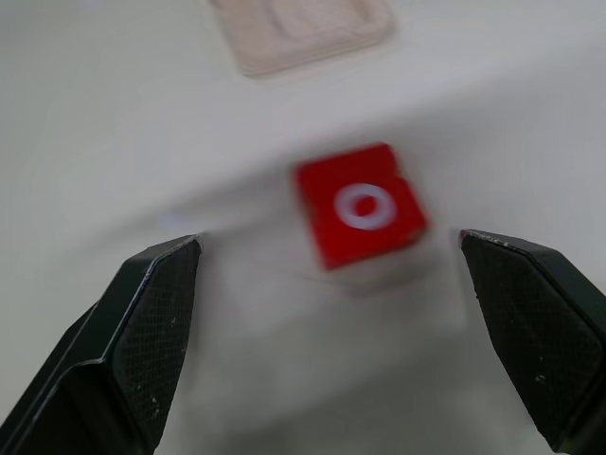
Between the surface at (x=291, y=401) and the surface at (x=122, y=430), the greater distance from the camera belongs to the surface at (x=291, y=401).
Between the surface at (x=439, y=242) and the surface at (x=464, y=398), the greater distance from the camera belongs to the surface at (x=439, y=242).
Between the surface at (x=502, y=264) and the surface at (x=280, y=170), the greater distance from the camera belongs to the surface at (x=280, y=170).
